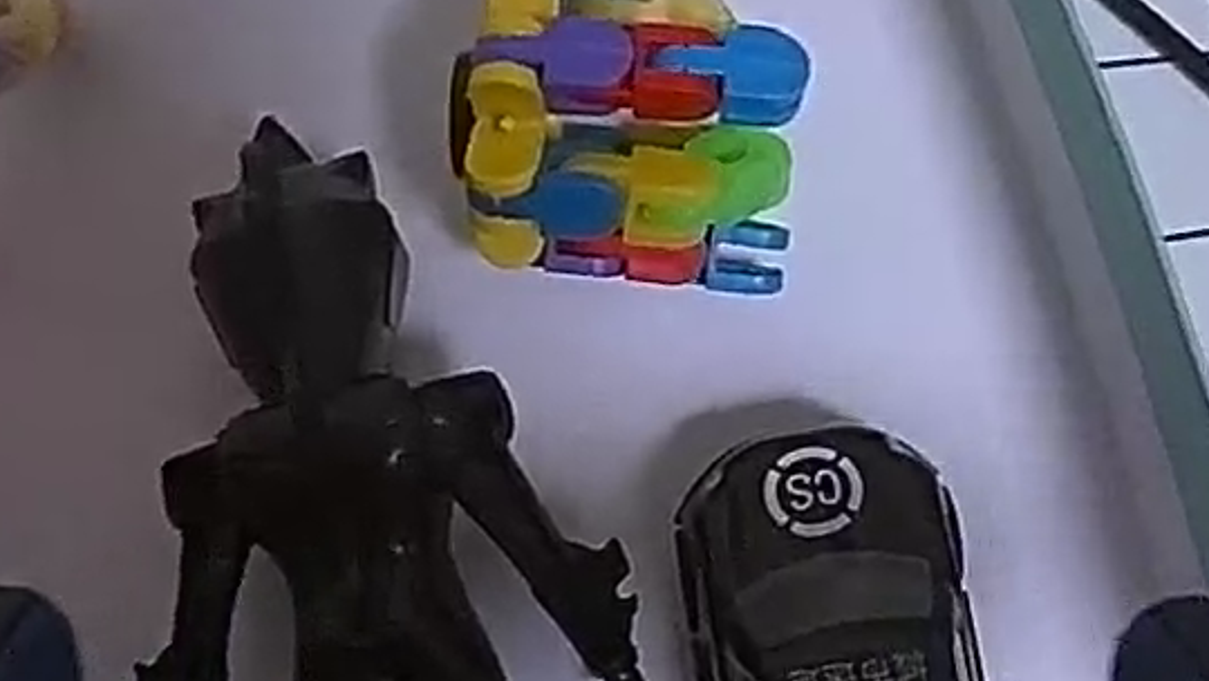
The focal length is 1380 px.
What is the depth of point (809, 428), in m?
0.18
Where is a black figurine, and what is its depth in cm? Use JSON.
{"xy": [352, 458], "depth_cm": 15.7}
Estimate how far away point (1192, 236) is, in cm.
18.4
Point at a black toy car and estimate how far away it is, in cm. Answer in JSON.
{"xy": [825, 599], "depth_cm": 14.5}
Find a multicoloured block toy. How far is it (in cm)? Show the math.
Position in the image: (614, 115)
Edge pixels: (450, 108), (788, 146)
Size in the image = √((788 − 450)² + (146 − 108)²) = 340 px
Physical size ≈ 4.2 cm
Distance from the camera = focal length × physical size / size in the image = 1380 × 4.2 / 340 = 17.0 cm
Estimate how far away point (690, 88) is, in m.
0.16
